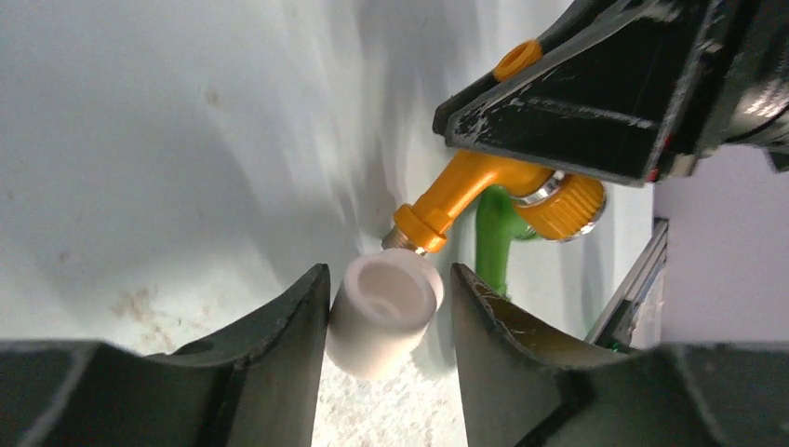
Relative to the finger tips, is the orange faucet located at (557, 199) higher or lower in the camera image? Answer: The orange faucet located at (557, 199) is higher in the camera image.
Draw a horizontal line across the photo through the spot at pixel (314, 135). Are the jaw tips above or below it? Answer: In the photo, the jaw tips are below the spot at pixel (314, 135).
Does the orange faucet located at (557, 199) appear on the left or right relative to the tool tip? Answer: Confirmed: right.
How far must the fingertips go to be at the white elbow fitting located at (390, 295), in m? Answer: It's 0.018 m.
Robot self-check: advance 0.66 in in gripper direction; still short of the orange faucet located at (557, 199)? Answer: Yes
